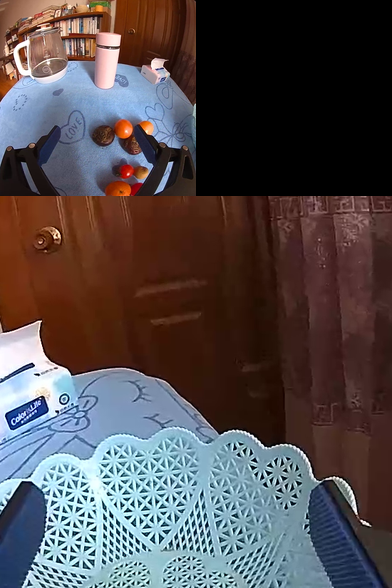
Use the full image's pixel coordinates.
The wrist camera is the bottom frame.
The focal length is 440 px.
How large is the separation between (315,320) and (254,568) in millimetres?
635

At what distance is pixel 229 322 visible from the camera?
117.4 centimetres

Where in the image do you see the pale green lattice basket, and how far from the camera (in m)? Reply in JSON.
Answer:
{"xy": [163, 478], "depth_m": 0.280}

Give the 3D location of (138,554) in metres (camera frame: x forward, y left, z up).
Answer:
(0.258, 0.035, -0.101)

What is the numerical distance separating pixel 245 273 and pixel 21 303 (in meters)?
0.625

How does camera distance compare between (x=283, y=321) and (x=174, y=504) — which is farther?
(x=283, y=321)

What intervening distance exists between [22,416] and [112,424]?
0.325 feet

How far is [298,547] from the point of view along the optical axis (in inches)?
8.49

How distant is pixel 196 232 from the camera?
1.090 meters

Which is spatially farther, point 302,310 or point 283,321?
point 283,321

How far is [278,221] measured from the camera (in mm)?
854

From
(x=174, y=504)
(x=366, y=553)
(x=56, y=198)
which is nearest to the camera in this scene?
(x=366, y=553)

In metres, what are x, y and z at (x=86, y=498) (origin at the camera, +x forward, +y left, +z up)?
(0.271, 0.070, -0.069)

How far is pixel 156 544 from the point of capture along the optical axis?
26.2cm

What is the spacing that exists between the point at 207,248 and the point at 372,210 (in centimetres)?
53.5

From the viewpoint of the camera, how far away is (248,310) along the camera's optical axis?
116.4cm

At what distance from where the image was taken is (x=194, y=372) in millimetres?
1219

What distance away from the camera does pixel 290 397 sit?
990mm
